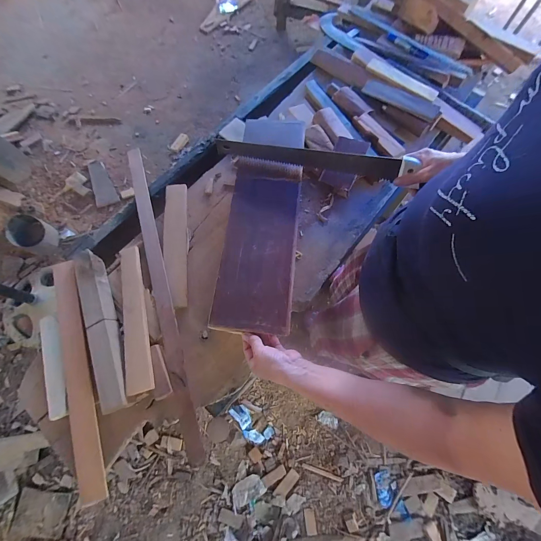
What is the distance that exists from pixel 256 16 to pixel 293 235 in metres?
2.485

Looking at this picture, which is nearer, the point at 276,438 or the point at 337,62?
the point at 337,62

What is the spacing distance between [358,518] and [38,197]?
7.207 feet

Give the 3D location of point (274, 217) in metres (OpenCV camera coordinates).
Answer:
(0.008, -0.109, 0.547)

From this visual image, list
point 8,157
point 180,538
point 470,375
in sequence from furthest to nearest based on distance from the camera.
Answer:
1. point 8,157
2. point 180,538
3. point 470,375

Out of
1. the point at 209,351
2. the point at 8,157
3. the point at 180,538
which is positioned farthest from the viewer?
the point at 8,157

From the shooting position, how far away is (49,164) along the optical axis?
1612 mm

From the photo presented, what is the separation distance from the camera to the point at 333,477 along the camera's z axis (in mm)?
1076

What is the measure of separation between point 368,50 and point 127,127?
1.529 meters

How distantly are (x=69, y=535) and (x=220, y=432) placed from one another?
0.659 meters

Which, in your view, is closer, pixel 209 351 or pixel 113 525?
pixel 209 351

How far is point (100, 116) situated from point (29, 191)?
654mm

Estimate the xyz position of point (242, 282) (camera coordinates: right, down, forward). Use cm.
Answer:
(-5.2, 2.2, 50.1)

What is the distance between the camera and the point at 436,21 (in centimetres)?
77.3

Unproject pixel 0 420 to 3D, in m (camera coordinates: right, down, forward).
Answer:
(-1.176, 0.653, 1.167)

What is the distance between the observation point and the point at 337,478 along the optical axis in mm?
1071

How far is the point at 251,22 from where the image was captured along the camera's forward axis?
81.61 inches

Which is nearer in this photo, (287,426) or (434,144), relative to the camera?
(434,144)

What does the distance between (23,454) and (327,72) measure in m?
1.775

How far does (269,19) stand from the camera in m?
2.111

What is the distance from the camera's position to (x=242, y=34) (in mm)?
2025

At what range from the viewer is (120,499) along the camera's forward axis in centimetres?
106.1

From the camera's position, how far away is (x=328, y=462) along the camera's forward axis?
109.6 centimetres
